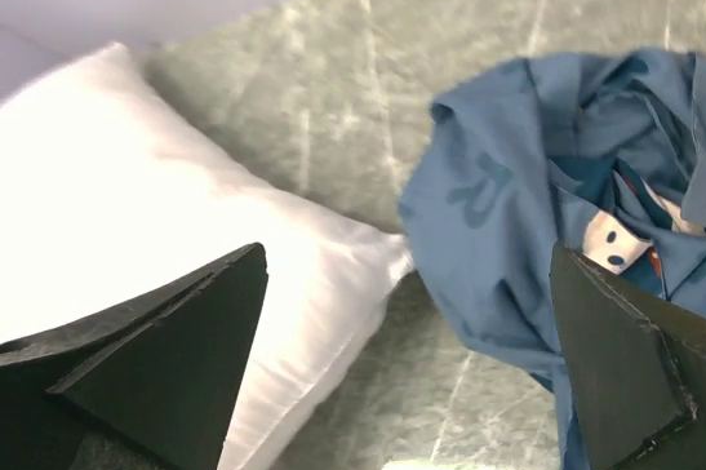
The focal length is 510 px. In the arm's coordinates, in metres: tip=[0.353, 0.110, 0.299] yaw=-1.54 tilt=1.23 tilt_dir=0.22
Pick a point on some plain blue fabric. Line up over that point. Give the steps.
Plain blue fabric: at (509, 182)
Spot straight below the gripper: (597, 318)
Gap right in the picture ≈ -0.021 m
Gap up in the picture ≈ 0.074 m
Picture right, in the arm's axes = (cos(yaw), sin(yaw)) = (cos(-1.54), sin(-1.54)) = (0.031, -1.000)
Picture up, in the arm's axes = (-sin(yaw), cos(yaw)) = (1.000, 0.031)
Move = gap right × picture right + gap up × picture up = -0.021 × (0.031, -1.000) + 0.074 × (1.000, 0.031) = (0.073, 0.023) m
New position = tip + move = (0.353, 0.110) + (0.073, 0.023) = (0.426, 0.133) m
Distance to move = √(0.073² + 0.023²) = 0.077 m
Lined up before moving (within 0.02 m)? 0.077 ≥ 0.02, so no
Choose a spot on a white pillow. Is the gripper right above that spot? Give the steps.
White pillow: at (121, 199)
Spot straight below the gripper: (597, 318)
Gap right in the picture ≈ -0.377 m
Gap up in the picture ≈ 0.106 m
Picture right, in the arm's axes = (cos(yaw), sin(yaw)) = (cos(-1.54), sin(-1.54)) = (0.031, -1.000)
Picture up, in the arm's axes = (-sin(yaw), cos(yaw)) = (1.000, 0.031)
Move = gap right × picture right + gap up × picture up = -0.377 × (0.031, -1.000) + 0.106 × (1.000, 0.031) = (0.094, 0.380) m
New position = tip + move = (0.353, 0.110) + (0.094, 0.380) = (0.447, 0.490) m
Distance to move = √(0.094² + 0.380²) = 0.391 m
Lined up (within 0.02 m)? 0.391 ≥ 0.02, so no
